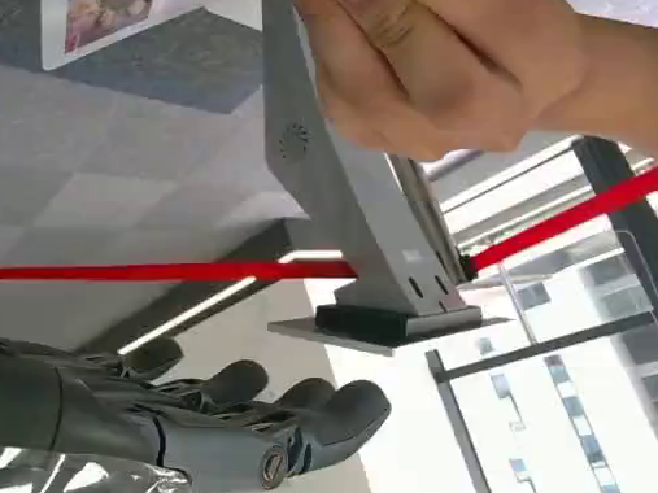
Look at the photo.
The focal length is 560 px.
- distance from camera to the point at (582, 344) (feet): 12.3
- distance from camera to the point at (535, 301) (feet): 13.1
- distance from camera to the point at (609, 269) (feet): 12.3
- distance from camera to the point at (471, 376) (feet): 13.5
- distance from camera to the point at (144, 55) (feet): 5.5
